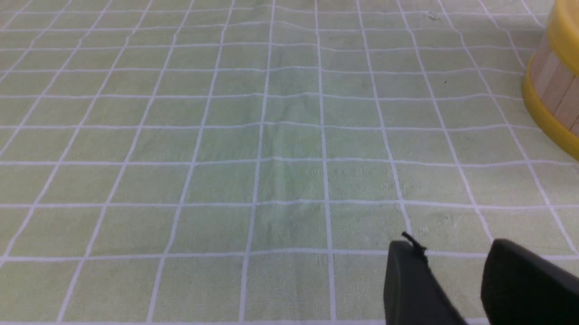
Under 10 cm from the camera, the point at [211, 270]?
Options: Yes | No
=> No
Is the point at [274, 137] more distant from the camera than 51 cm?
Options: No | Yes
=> No
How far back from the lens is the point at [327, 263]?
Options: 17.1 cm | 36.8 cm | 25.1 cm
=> 25.1 cm
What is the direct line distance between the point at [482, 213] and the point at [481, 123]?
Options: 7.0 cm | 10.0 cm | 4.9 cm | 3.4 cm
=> 10.0 cm
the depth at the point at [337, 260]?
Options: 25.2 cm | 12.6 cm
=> 25.2 cm
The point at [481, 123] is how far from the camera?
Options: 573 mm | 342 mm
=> 342 mm
